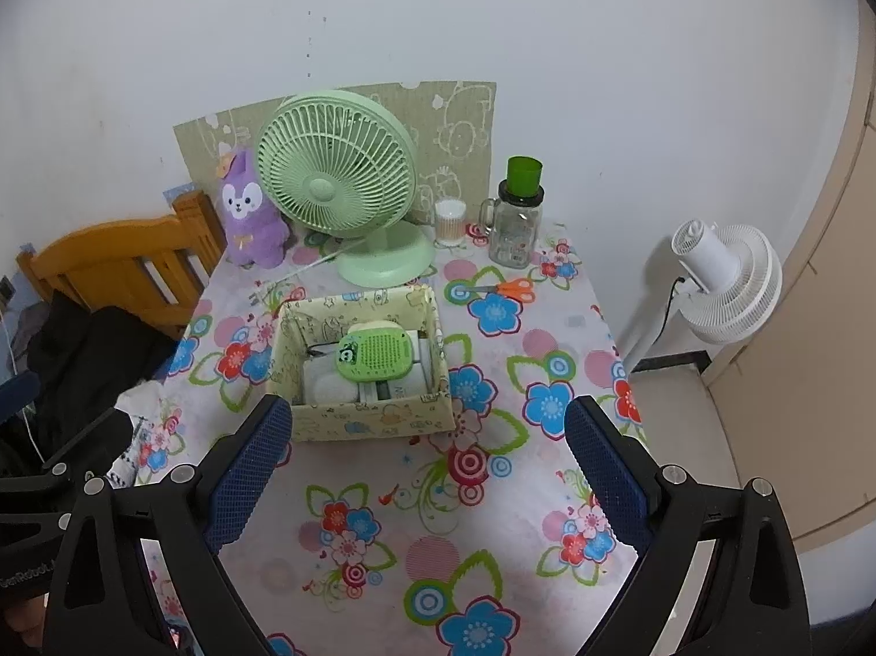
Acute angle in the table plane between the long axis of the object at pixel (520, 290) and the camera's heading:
89 deg
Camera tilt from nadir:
38 deg
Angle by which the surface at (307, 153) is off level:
88 deg
